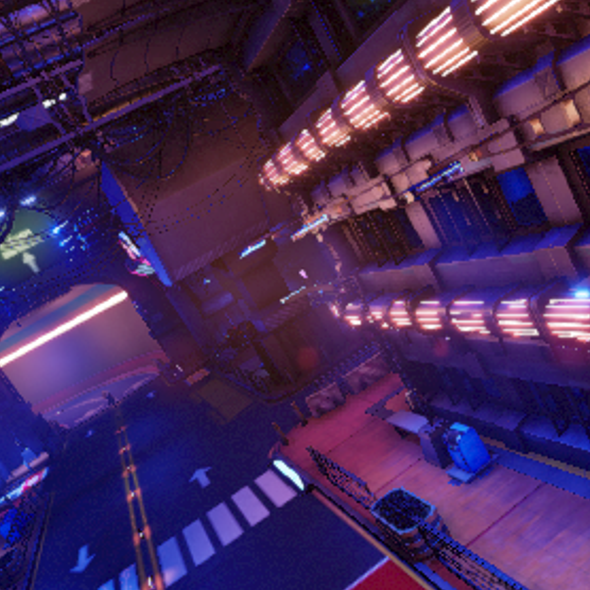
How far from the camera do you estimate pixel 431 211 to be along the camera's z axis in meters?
15.5

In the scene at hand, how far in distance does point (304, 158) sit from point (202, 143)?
16416mm

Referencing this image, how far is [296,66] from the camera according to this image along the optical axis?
18.4 m

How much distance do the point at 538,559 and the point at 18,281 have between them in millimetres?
54870

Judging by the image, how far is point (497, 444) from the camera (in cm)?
1743

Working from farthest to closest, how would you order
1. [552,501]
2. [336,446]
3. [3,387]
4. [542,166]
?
[3,387] → [336,446] → [552,501] → [542,166]

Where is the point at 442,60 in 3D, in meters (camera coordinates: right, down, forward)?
(2.21, -3.39, 10.05)

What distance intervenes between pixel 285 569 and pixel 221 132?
20.8 metres

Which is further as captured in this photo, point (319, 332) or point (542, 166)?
point (319, 332)

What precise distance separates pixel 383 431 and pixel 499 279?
35.2ft

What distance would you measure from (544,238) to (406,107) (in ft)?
10.9

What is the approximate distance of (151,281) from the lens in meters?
61.5

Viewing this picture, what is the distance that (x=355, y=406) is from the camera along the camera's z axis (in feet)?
87.8

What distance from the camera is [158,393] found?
57.5 m

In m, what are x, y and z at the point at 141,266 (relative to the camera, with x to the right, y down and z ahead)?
(-10.73, -1.83, 51.40)

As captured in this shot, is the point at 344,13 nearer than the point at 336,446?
Yes

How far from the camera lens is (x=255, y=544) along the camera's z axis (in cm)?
2049

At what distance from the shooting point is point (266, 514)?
22.1m

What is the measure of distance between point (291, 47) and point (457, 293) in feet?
26.4

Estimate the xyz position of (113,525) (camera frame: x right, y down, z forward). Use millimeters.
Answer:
(-7752, 10184, 30262)

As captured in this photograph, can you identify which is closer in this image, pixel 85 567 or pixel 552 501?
pixel 552 501

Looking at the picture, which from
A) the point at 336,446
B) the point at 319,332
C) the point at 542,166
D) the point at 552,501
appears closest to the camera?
the point at 542,166

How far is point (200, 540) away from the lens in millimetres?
23224
